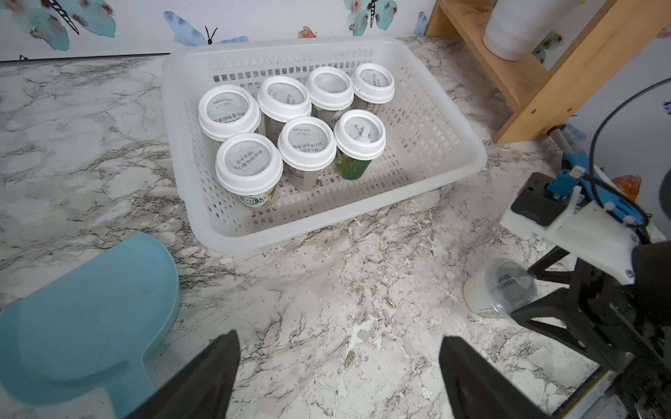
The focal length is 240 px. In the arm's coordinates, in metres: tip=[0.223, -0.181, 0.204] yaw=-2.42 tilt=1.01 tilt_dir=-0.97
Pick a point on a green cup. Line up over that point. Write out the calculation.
Green cup: pixel (353, 166)
Going straight down, the gripper lands at: (306, 355)
Error right in the image ~ 0.046 m
Error up in the image ~ 0.211 m
Image right, in the arm's axes = (cos(yaw), sin(yaw)) = (cos(-2.42), sin(-2.42)) = (-0.751, -0.661)
Image up, in the arm's axes = (-sin(yaw), cos(yaw)) = (0.661, -0.751)
Move = error right * image right + error up * image up = 0.046 * (-0.751, -0.661) + 0.211 * (0.661, -0.751) = (0.105, -0.189) m
Goal = tip + move = (0.223, -0.181) + (0.105, -0.189) = (0.328, -0.370) m
Distance to move = sqrt(0.105**2 + (-0.189)**2) = 0.216 m
Lined up to begin with (within 0.02 m)? 0.216 >= 0.02, so no
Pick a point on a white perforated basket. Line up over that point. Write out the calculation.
White perforated basket: pixel (322, 199)
Going straight down, the gripper lands at: (306, 355)
Error right in the image ~ 0.009 m
Error up in the image ~ 0.189 m
Image right, in the arm's axes = (cos(yaw), sin(yaw)) = (cos(-2.42), sin(-2.42)) = (-0.751, -0.661)
Image up, in the arm's axes = (-sin(yaw), cos(yaw)) = (0.661, -0.751)
Move = error right * image right + error up * image up = 0.009 * (-0.751, -0.661) + 0.189 * (0.661, -0.751) = (0.118, -0.148) m
Goal = tip + move = (0.223, -0.181) + (0.118, -0.148) = (0.341, -0.329) m
Distance to move = sqrt(0.118**2 + (-0.148)**2) = 0.189 m
Lined up to begin with (within 0.02 m)? 0.189 >= 0.02, so no
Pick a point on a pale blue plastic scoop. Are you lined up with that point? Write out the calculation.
Pale blue plastic scoop: pixel (83, 312)
Going straight down, the gripper lands at: (306, 355)
Error right in the image ~ -0.230 m
Error up in the image ~ 0.035 m
Image right, in the arm's axes = (cos(yaw), sin(yaw)) = (cos(-2.42), sin(-2.42)) = (-0.751, -0.661)
Image up, in the arm's axes = (-sin(yaw), cos(yaw)) = (0.661, -0.751)
Move = error right * image right + error up * image up = -0.230 * (-0.751, -0.661) + 0.035 * (0.661, -0.751) = (0.196, 0.126) m
Goal = tip + move = (0.223, -0.181) + (0.196, 0.126) = (0.419, -0.055) m
Distance to move = sqrt(0.196**2 + 0.126**2) = 0.233 m
Lined up (within 0.02 m)? 0.233 >= 0.02, so no
